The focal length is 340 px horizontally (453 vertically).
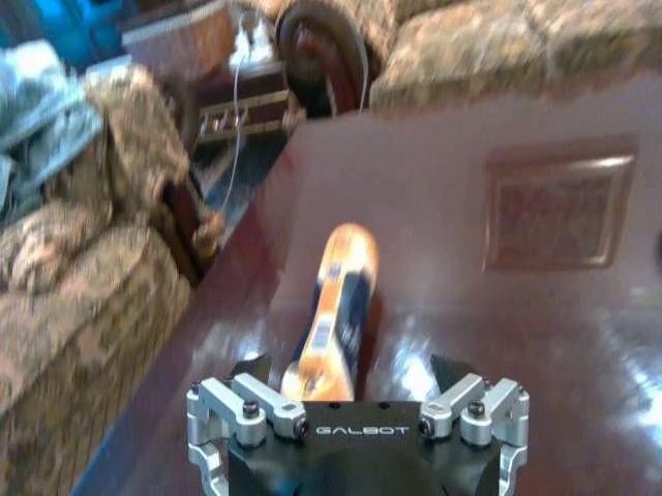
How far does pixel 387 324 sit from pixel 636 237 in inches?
11.20

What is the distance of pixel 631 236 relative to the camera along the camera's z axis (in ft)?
1.22

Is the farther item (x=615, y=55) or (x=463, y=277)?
(x=615, y=55)

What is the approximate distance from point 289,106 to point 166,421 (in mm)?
1132

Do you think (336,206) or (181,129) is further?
(181,129)

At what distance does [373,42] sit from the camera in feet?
3.78

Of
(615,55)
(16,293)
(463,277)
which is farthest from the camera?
(615,55)

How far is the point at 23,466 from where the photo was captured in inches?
23.23

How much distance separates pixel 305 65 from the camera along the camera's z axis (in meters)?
1.21

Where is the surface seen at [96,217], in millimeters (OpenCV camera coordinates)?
(-610, -64, 852)

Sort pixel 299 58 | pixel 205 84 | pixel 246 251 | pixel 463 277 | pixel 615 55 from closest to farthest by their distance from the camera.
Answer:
pixel 463 277 < pixel 246 251 < pixel 615 55 < pixel 299 58 < pixel 205 84

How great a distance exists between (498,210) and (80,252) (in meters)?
0.91

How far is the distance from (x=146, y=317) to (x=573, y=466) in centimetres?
84.3

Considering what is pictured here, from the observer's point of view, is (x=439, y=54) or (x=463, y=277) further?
(x=439, y=54)

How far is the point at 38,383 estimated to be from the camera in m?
0.61

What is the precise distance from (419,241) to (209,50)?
137.9 centimetres

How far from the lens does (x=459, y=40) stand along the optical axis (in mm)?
1095

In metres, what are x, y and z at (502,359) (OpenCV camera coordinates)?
(0.159, 0.077, 0.318)

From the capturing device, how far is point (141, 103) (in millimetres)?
881

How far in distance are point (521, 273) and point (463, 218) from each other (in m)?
0.11

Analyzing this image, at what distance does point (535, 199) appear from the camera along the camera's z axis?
1.482 ft

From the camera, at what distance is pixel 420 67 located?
1.09m

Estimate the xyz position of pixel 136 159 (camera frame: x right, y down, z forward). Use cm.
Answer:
(-51.3, -17.6, 85.9)
